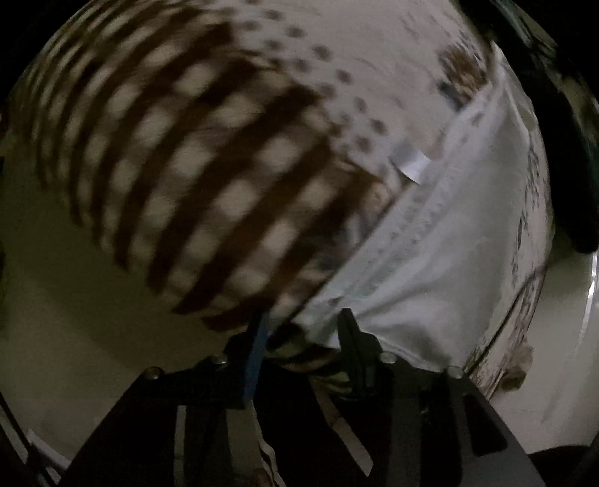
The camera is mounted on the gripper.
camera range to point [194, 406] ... 0.059 m
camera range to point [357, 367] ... 0.083 m
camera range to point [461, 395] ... 0.055 m
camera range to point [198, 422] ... 0.053 m
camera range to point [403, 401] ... 0.057 m
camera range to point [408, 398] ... 0.058 m
